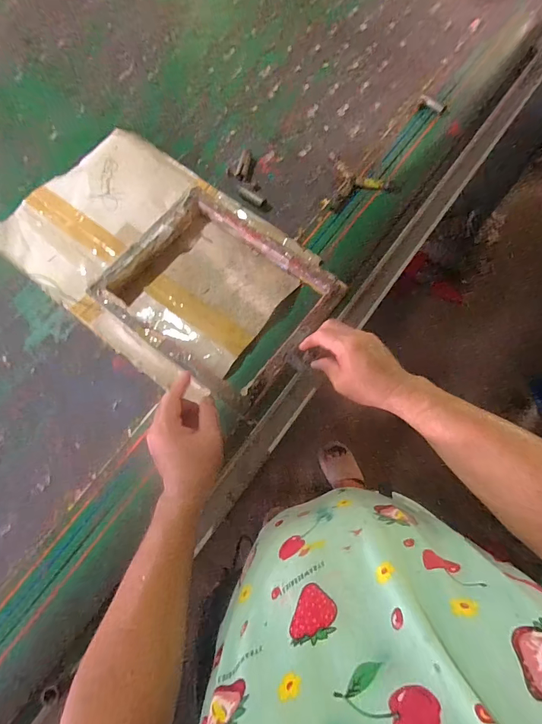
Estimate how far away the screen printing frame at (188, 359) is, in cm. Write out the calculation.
Edges: (145, 233), (291, 353)
Actual span ≈ 31.1 cm
Apparent span = √((291 - 145)² + (353 - 233)²) = 189 px
Focal length ≈ 370 px
Distance = focal length × actual span / apparent span = 370 × 31.1 / 189 = 60.9 cm
